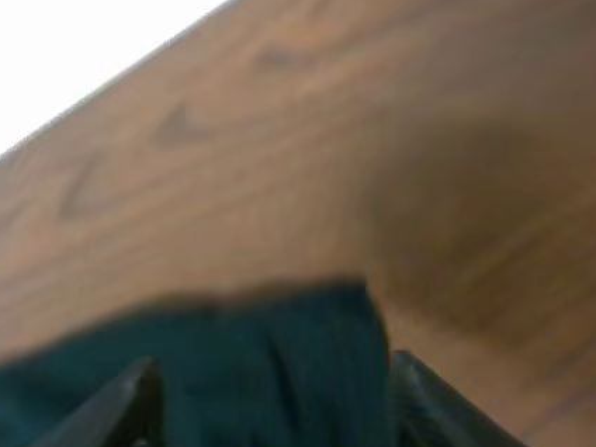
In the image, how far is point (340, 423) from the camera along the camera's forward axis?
0.622ft

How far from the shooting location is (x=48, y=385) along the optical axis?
0.853ft

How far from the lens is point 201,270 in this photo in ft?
0.801

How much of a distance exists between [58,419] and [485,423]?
0.844 ft

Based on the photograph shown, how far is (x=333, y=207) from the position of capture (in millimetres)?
225

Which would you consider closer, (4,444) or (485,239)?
(485,239)

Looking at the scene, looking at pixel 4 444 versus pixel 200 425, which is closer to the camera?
pixel 200 425

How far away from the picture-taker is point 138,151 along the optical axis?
29.7 centimetres

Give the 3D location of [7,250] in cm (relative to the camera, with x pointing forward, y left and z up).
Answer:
(31.8, 21.1, -2.0)

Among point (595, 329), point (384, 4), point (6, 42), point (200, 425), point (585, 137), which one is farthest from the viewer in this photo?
point (6, 42)

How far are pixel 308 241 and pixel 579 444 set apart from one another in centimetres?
13.0

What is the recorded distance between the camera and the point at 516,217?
0.626 feet

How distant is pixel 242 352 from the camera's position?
21.8cm

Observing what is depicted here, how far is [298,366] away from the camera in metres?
0.205

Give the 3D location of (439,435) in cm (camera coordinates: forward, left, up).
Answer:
(7.0, -2.1, -3.2)

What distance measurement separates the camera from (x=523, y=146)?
19.9cm

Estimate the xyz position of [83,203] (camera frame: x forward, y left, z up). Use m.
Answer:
(0.302, 0.146, 0.014)

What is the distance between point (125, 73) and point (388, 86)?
0.202 metres

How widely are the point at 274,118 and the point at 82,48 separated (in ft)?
0.495

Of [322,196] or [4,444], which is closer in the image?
[322,196]

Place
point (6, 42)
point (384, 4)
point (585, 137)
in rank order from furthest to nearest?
point (6, 42) > point (384, 4) > point (585, 137)

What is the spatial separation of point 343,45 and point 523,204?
0.431 ft
